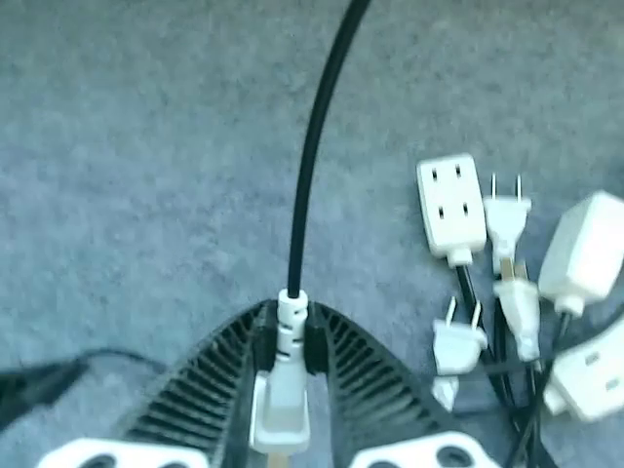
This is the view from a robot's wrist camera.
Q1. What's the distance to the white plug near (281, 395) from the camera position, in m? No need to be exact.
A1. 0.12 metres.

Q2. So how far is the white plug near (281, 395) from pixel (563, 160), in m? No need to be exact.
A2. 0.20 metres.

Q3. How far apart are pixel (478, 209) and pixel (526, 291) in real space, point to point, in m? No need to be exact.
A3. 0.05 metres.

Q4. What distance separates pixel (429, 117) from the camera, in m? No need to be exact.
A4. 0.26 metres.

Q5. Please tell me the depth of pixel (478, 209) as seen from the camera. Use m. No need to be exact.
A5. 0.22 metres.

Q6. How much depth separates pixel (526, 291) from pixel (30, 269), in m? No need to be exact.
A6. 0.09 metres.

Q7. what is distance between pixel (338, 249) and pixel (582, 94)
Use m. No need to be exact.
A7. 0.16 metres.

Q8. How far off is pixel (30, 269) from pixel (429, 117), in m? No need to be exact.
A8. 0.27 metres.

